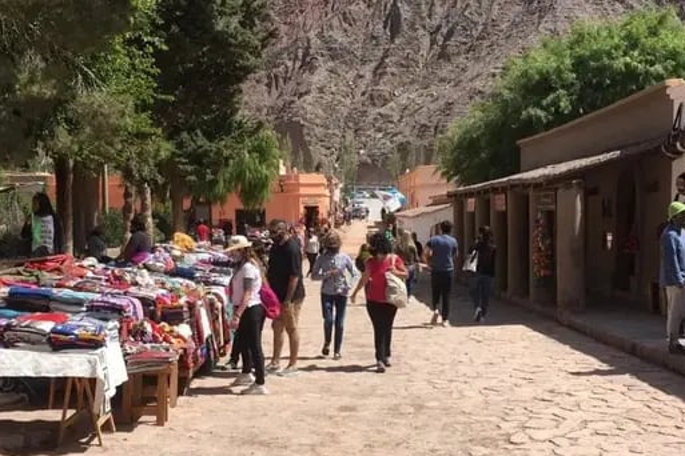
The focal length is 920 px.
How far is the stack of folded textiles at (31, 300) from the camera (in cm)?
773.8
